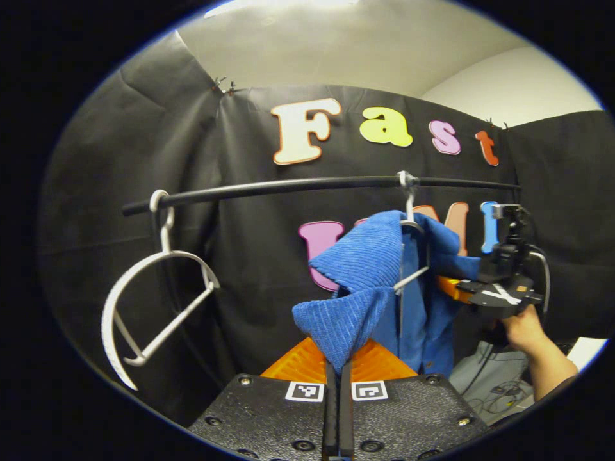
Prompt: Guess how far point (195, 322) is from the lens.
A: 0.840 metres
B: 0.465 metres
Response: B

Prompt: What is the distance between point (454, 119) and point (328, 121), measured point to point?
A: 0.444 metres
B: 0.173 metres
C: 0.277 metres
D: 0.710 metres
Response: D

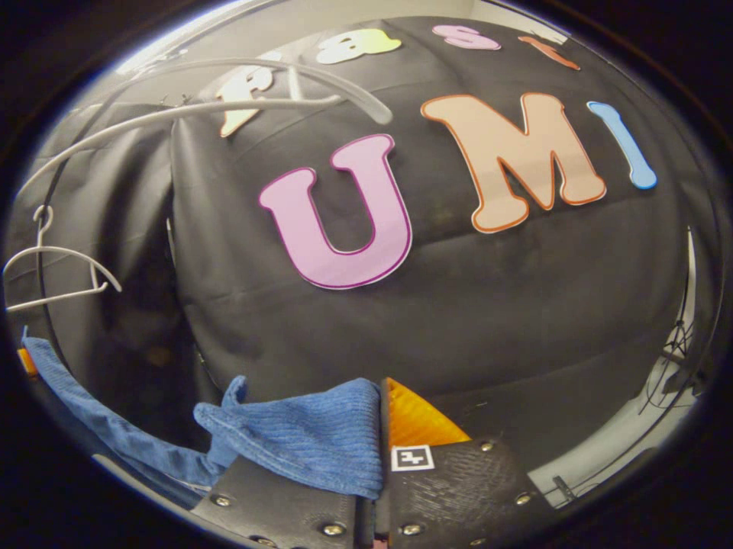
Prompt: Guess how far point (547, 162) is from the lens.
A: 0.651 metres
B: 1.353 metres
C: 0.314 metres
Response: C

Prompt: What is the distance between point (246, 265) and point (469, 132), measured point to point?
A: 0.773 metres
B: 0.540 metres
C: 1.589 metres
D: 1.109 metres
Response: B

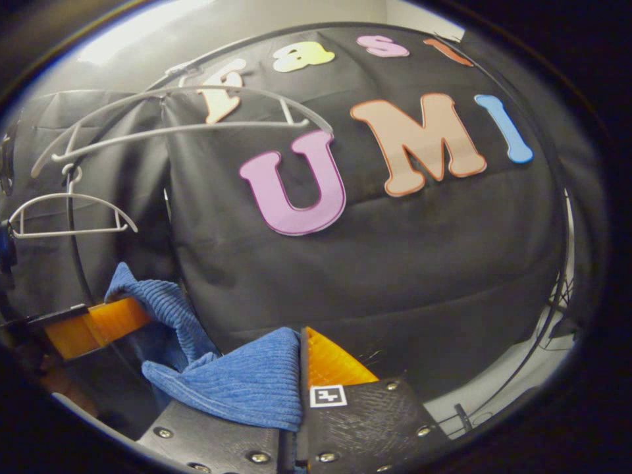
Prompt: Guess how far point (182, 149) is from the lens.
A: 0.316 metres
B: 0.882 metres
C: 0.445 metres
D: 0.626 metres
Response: D

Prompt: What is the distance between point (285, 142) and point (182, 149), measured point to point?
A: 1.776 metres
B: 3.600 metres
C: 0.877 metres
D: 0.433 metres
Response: D

